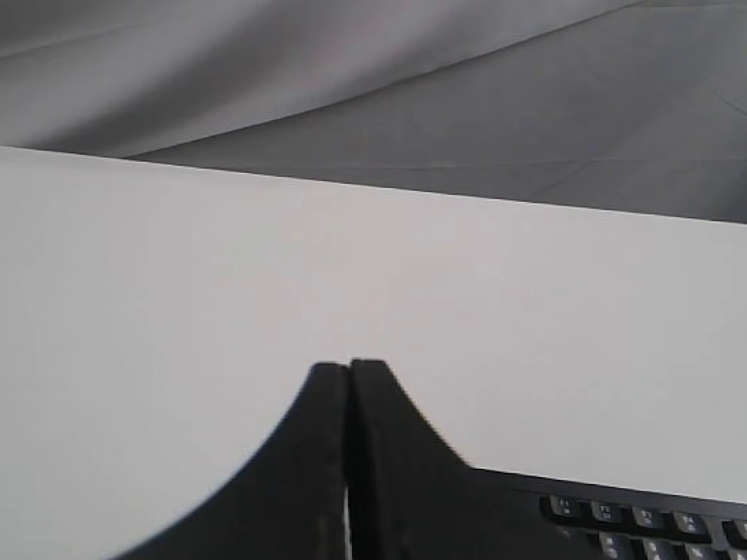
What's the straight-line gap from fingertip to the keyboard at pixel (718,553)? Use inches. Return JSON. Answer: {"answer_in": 10.1}
